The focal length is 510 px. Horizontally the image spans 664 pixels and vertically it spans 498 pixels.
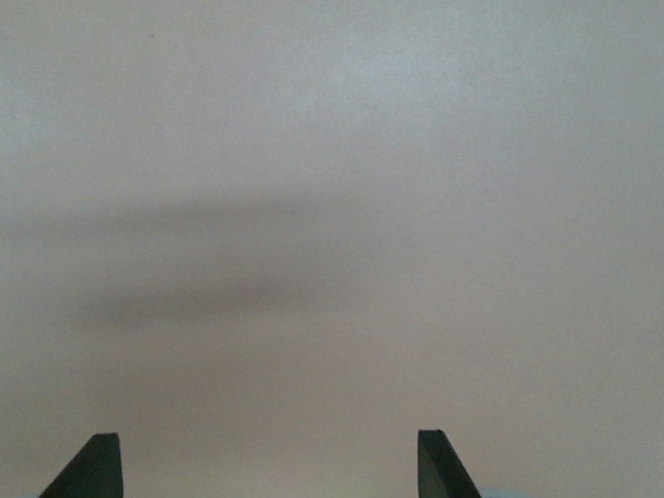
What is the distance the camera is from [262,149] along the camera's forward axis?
1.950ft

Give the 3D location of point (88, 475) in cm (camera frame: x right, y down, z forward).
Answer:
(-6.2, 5.7, 12.3)

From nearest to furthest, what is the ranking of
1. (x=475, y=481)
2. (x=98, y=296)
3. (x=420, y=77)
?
1. (x=420, y=77)
2. (x=98, y=296)
3. (x=475, y=481)

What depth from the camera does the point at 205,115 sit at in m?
0.582

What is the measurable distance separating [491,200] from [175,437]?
0.518 m

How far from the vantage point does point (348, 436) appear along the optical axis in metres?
0.686

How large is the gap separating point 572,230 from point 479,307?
0.144m

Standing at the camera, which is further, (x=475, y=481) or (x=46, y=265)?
(x=475, y=481)

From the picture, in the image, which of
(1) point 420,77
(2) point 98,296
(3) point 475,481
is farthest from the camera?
(3) point 475,481

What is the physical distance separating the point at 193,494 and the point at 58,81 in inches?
22.53

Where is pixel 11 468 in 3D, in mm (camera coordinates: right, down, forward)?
(-452, 310, 677)

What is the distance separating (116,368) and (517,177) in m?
0.562

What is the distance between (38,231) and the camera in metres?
0.608

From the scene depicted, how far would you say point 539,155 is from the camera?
1.981 ft

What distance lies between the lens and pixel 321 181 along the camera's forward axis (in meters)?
0.606

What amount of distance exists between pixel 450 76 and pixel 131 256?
0.439 m

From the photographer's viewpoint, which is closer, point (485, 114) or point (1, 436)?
point (485, 114)

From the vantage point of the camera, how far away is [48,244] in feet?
2.010

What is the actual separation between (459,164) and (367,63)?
0.159 metres

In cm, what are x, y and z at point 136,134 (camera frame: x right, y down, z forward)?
(-23.2, -13.5, 58.5)

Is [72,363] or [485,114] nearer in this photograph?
[485,114]

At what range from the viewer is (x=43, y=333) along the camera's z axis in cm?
63.8

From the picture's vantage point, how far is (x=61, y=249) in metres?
0.615
